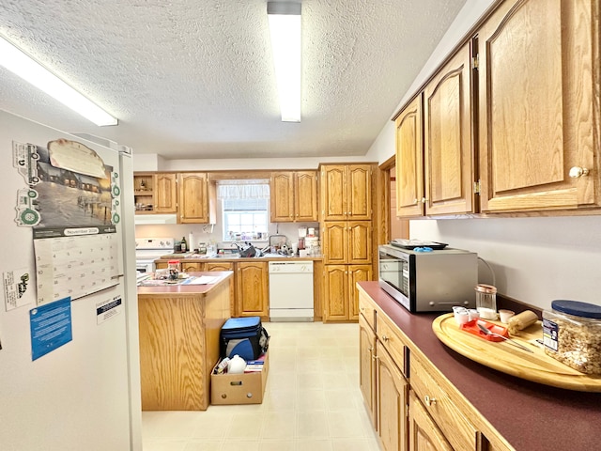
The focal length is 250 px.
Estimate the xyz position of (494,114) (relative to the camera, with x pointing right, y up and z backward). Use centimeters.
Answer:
(73, 42, -93)

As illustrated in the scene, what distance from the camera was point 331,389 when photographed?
215cm

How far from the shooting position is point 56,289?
0.80 m

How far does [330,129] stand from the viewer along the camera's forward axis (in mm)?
3109

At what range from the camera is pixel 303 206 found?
13.0 feet

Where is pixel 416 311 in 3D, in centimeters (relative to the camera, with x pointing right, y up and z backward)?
(61, -45, -132)

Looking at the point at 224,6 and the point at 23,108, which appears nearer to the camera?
the point at 224,6

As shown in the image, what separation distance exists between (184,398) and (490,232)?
7.92 feet

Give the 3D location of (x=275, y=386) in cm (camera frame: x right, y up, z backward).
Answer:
(-22, -141, -218)

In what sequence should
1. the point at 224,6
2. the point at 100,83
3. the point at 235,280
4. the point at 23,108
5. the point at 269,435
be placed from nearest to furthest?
1. the point at 224,6
2. the point at 269,435
3. the point at 100,83
4. the point at 23,108
5. the point at 235,280

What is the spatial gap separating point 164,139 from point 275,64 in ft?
7.48

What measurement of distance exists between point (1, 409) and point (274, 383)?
1901 millimetres

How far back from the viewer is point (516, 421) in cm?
59

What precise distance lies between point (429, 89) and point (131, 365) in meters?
2.12

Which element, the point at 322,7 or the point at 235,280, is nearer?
the point at 322,7

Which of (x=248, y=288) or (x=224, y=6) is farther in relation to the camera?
(x=248, y=288)

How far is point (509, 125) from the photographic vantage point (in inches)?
34.0

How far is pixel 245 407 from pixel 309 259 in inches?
78.6

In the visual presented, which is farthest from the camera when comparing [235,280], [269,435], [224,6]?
[235,280]

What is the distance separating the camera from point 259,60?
1842 millimetres

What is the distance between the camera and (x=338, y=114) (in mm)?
2705

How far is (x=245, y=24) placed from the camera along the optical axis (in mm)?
1520

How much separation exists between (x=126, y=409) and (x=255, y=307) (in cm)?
256
